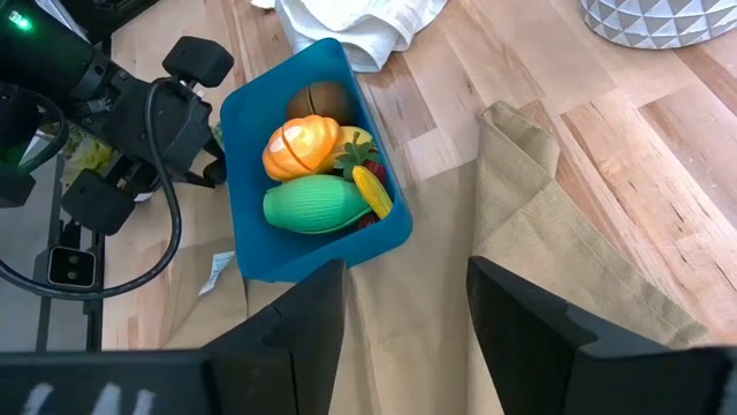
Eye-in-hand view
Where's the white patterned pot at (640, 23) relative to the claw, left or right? right
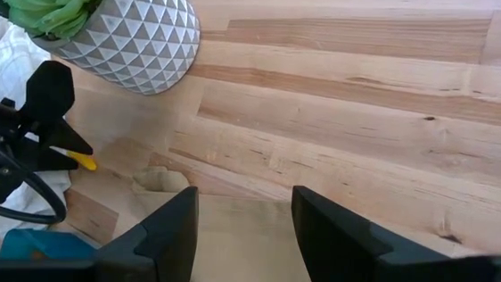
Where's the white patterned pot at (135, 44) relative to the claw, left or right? left
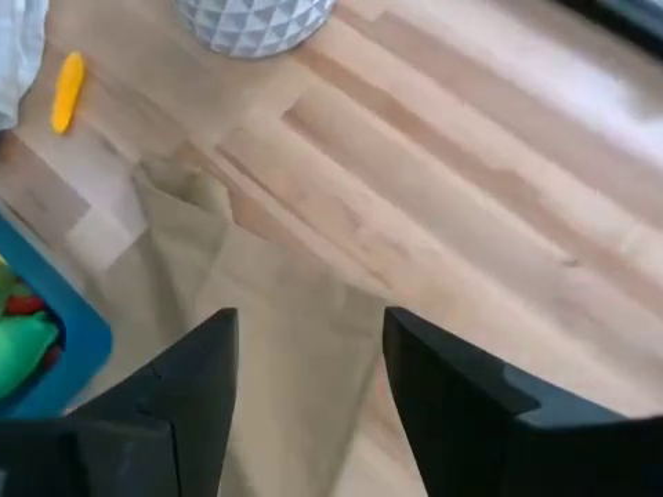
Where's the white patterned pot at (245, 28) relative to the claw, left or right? left
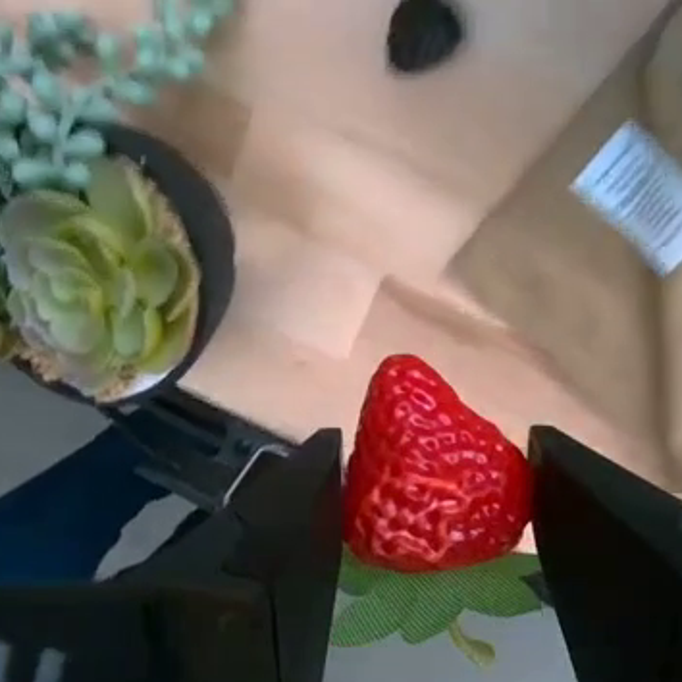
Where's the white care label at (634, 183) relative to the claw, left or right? right
